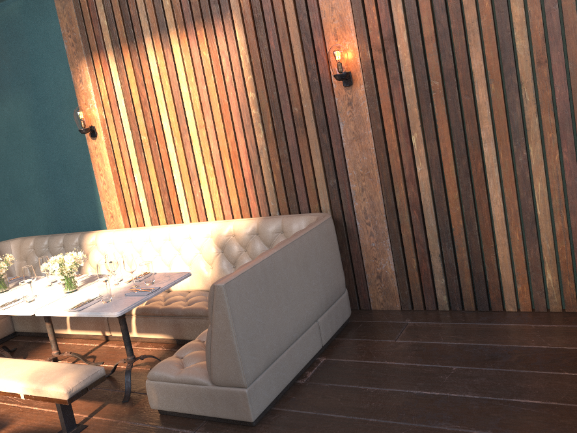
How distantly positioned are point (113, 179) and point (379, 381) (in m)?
3.41

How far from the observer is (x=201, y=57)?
16.1 feet

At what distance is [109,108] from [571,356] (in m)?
4.36

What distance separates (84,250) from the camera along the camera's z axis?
5.77 metres

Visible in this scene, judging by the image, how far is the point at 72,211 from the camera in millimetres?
6164

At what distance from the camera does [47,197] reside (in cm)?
630

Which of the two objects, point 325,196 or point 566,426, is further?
point 325,196

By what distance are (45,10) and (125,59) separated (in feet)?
3.85

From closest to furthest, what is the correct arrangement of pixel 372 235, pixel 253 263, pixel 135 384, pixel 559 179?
pixel 253 263, pixel 559 179, pixel 135 384, pixel 372 235

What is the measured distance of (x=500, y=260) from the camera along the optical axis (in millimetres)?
4144

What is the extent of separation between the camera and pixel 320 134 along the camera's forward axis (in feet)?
14.9

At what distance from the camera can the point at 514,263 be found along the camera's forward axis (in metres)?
4.10

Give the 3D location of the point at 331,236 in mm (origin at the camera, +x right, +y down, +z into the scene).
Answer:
(324, 147, 4340)

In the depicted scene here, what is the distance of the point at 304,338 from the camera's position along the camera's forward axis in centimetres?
384

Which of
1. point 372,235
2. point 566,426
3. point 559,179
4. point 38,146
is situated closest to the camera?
point 566,426

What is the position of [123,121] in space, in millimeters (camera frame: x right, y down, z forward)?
(-1581, -907, 5441)

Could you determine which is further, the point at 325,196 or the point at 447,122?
the point at 325,196

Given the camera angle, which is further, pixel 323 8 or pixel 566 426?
pixel 323 8

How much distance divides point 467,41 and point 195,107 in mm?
2333

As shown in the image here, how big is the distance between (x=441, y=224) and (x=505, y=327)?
0.82 m

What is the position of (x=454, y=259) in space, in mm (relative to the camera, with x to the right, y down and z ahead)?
(1227, 317, 4309)

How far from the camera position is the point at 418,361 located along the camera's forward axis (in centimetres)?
372

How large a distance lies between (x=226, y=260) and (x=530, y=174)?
247 cm
